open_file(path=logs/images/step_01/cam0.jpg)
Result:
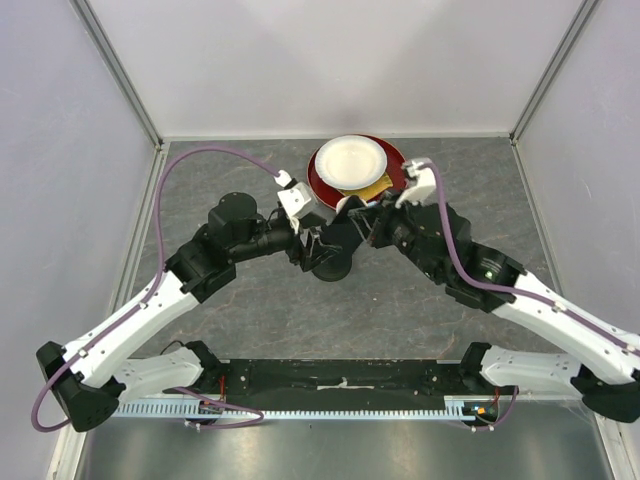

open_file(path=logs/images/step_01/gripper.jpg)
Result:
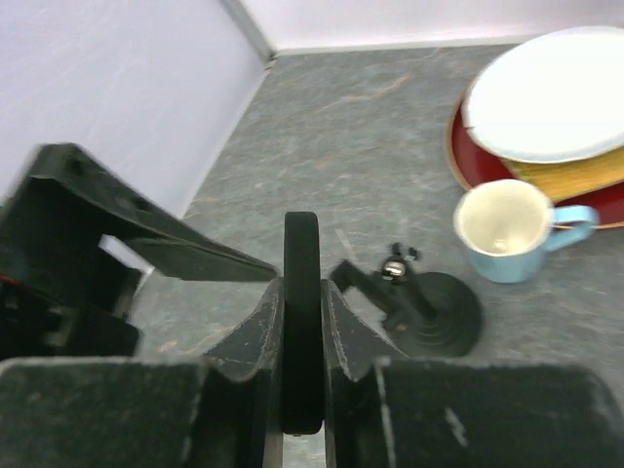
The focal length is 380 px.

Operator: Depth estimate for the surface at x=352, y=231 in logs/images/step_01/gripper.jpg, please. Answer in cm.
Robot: Depth: 56.6 centimetres.
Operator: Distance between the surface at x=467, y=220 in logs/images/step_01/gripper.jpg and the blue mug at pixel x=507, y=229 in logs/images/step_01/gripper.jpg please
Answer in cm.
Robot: It comes to 3.7 centimetres.
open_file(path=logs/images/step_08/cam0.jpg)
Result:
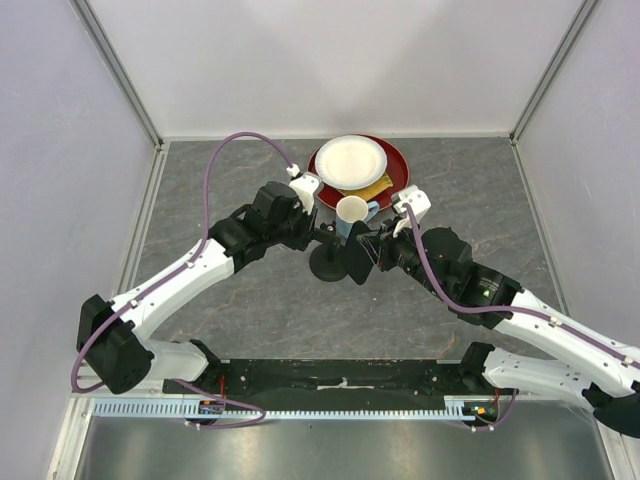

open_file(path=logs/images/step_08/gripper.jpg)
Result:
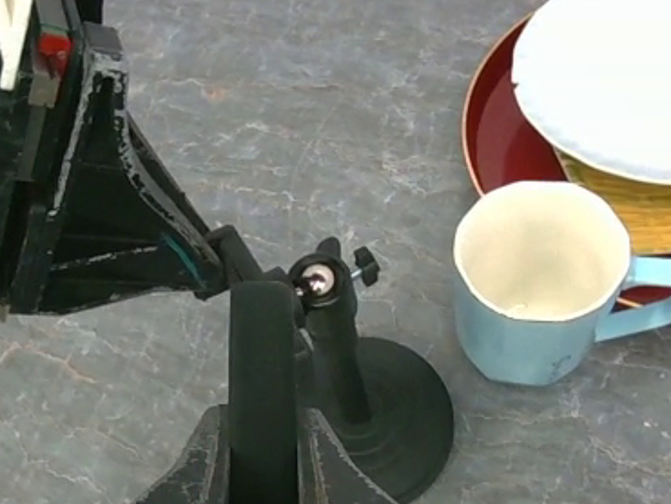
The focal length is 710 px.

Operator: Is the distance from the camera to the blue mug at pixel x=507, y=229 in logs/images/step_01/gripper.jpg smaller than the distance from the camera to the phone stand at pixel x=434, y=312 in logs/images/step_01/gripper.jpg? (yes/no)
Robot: yes
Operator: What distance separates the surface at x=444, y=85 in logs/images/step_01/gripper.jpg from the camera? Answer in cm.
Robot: Depth: 60.8 centimetres.
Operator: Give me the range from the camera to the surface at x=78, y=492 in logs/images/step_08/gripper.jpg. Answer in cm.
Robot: 43.0 centimetres.
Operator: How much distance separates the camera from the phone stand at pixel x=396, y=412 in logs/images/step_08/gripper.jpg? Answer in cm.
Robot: 41.6 centimetres from the camera.
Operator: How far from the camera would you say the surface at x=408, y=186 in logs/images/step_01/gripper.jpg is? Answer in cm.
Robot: About 55.6 centimetres.
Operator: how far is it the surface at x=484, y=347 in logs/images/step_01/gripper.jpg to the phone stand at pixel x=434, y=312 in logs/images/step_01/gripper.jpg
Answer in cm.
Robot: It comes to 6.4 centimetres.
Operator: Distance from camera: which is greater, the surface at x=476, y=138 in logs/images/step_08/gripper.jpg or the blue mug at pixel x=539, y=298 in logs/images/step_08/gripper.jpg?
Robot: the surface at x=476, y=138 in logs/images/step_08/gripper.jpg
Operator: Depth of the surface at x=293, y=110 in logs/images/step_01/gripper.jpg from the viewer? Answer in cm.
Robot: The surface at x=293, y=110 in logs/images/step_01/gripper.jpg sits about 75.3 centimetres away.
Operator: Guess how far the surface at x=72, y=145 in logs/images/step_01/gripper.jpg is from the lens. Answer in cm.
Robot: Approximately 16.8 centimetres.
